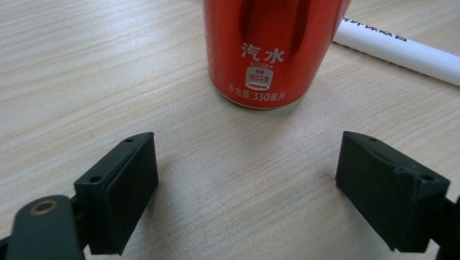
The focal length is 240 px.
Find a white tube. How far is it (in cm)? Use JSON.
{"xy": [400, 51], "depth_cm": 13.0}
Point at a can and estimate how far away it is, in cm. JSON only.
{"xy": [271, 51], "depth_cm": 8.6}
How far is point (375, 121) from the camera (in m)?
0.120
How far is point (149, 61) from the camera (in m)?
0.139
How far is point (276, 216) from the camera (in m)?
0.097
